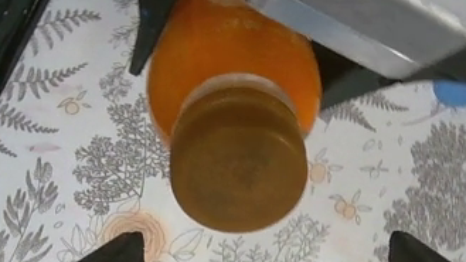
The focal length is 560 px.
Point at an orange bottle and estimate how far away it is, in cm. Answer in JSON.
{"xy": [234, 81], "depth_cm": 16.7}
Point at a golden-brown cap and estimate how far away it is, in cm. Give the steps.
Pixel: (237, 147)
Edge pixels: (238, 87), (238, 232)
Span in the image = 232 − 87 = 145 px
Actual span ≈ 4.2 cm
Distance from the camera = focal length × actual span ÷ span in the image = 560 × 4.2 ÷ 145 = 16.2 cm
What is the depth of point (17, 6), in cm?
31.8
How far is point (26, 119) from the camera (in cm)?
32.5
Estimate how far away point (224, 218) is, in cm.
16.0
